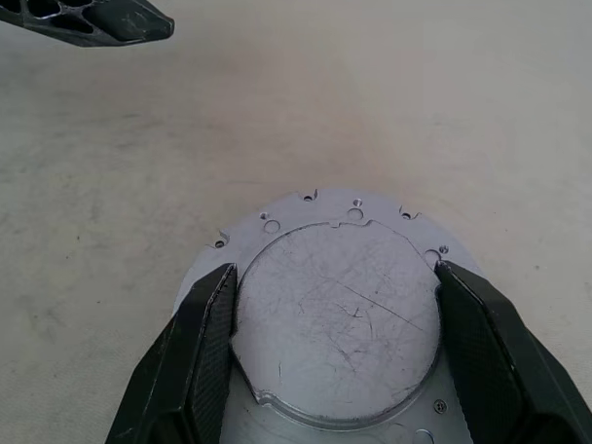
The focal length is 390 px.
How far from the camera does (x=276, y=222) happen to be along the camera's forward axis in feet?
0.376

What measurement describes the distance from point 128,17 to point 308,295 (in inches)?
3.99

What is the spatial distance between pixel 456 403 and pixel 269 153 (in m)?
0.118

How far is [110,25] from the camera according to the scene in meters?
0.118

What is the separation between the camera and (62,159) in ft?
0.540

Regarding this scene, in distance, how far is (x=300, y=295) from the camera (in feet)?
0.326

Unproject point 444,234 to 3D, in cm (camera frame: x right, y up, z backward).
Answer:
(4.3, -0.4, -11.2)

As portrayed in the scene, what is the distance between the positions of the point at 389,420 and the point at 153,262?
9.4 cm

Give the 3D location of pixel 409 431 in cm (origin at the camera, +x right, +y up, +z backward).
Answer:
(2.5, -4.5, -8.3)

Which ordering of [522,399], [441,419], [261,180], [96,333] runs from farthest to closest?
1. [261,180]
2. [96,333]
3. [441,419]
4. [522,399]

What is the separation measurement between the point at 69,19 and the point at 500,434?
15.2 cm

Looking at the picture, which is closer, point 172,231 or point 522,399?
point 522,399

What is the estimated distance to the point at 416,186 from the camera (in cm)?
15.6

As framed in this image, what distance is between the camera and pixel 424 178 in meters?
0.158

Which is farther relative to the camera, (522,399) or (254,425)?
(254,425)

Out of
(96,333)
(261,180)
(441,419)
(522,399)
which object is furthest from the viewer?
(261,180)

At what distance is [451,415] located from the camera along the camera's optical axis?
0.086 m

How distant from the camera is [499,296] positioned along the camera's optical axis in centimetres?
8.3

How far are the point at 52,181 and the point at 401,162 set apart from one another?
0.147m

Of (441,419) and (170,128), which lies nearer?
(441,419)

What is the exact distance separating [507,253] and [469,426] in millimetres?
73

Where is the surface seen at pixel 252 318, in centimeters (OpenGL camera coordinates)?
(-1.1, -2.4, -9.7)

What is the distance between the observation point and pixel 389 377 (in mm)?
87
